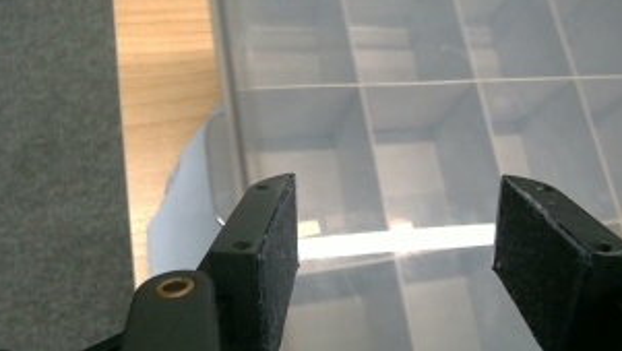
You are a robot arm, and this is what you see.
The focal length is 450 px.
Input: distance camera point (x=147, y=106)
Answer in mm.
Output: 268 mm
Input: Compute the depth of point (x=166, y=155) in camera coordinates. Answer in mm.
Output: 260 mm
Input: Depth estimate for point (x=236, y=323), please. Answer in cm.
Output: 7.5 cm
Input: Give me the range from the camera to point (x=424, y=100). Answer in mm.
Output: 212 mm
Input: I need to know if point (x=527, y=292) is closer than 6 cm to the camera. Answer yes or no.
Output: no
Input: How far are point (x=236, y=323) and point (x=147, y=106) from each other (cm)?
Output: 21.9 cm
